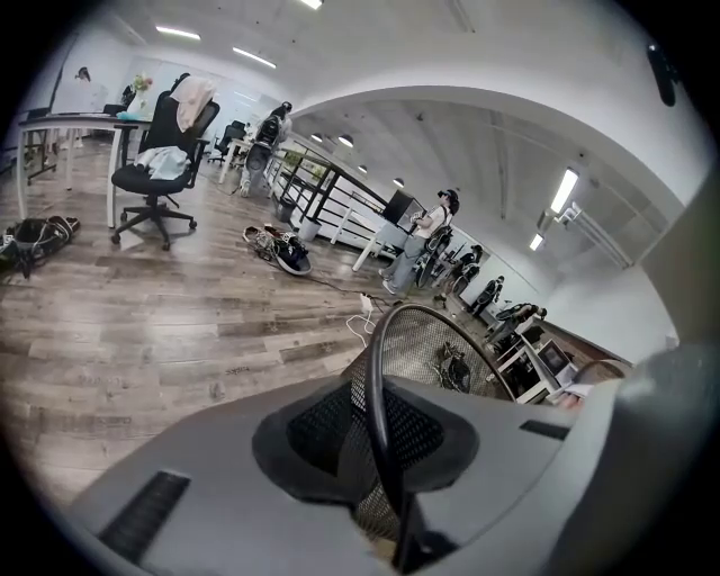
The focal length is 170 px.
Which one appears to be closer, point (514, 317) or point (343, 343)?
point (343, 343)

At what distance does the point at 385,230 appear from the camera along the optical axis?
199.5 centimetres

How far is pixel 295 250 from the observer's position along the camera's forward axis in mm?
1471

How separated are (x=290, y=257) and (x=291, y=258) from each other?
14 mm

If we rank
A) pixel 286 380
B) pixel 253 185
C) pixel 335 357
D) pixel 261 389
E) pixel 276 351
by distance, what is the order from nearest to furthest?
1. pixel 261 389
2. pixel 286 380
3. pixel 276 351
4. pixel 335 357
5. pixel 253 185

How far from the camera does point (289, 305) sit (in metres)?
1.132

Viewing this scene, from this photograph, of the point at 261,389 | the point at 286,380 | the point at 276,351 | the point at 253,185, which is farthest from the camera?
the point at 253,185

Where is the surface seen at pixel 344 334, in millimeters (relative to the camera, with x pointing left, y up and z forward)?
(119, -347, 1222)

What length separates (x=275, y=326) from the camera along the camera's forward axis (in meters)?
0.929

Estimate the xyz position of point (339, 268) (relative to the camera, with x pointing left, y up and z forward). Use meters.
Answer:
(0.269, 0.242, 2.076)

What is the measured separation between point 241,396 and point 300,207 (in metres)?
2.489

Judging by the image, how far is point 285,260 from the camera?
136.5cm

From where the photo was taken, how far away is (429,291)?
12.318ft

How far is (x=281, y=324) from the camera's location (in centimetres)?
97.0

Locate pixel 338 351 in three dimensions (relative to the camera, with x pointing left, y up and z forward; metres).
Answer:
(0.149, -0.416, 1.059)

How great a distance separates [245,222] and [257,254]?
0.691 metres

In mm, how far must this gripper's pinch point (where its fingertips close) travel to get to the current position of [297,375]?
844

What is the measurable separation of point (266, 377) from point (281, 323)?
0.364 m

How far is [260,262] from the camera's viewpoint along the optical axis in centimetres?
129.3

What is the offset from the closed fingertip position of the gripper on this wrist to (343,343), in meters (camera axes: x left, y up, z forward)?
(0.127, -0.335, 1.031)

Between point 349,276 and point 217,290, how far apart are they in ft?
4.649

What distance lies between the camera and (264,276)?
1203mm

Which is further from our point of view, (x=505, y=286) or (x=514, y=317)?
(x=505, y=286)

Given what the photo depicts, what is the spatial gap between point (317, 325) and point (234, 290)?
59.7 centimetres

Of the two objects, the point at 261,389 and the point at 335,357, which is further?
the point at 335,357

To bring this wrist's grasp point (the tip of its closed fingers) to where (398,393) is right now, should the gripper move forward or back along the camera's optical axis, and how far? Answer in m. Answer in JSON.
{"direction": "back", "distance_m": 0.026}

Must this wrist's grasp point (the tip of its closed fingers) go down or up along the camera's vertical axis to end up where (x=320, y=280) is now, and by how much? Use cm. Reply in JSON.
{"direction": "up", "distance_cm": 12.3}
